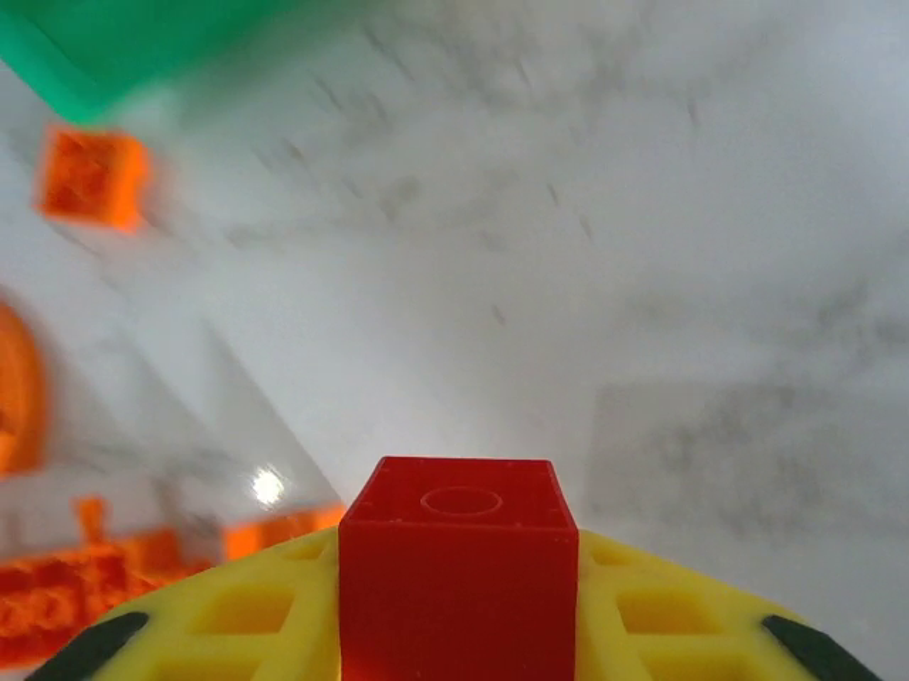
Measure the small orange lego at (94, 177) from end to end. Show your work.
Real size ≈ 3.4 cm
Opposite edges: (45, 169), (144, 185)
Size in the image = √((144 − 45)² + (185 − 169)²) = 100 px
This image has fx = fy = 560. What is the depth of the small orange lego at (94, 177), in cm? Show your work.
Distance = focal length × real size ÷ size in the image = 560 × 3.4 ÷ 100 = 19.0 cm
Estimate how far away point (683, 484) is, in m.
0.16
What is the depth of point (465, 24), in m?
0.18
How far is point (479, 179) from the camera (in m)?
0.17
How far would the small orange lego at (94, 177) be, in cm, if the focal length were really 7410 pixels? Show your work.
Distance = focal length × real size ÷ size in the image = 7410 × 3.4 ÷ 100 = 251.9 cm
